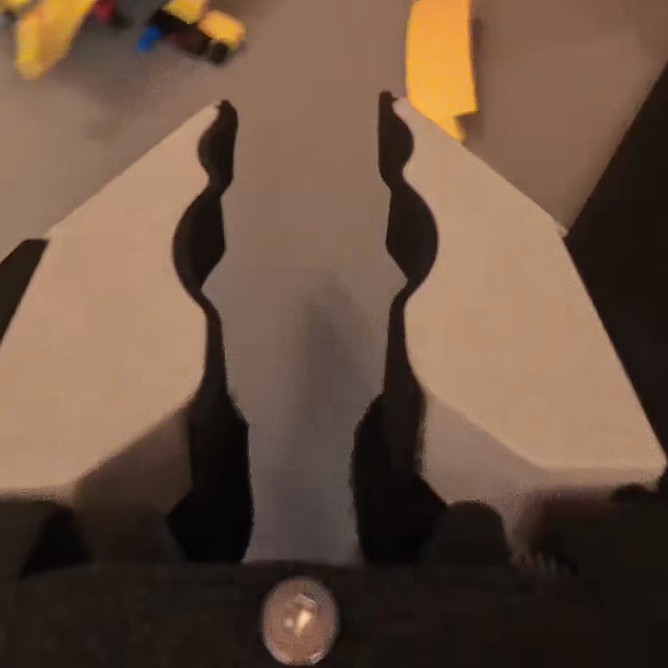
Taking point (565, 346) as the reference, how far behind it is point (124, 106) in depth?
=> 12.6 cm.
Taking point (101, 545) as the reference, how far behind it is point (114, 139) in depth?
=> 13.2 cm.
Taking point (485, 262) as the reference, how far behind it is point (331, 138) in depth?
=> 12.9 cm.
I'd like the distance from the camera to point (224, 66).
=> 21.7 cm.
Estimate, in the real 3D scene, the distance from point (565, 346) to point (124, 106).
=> 17.8 cm.
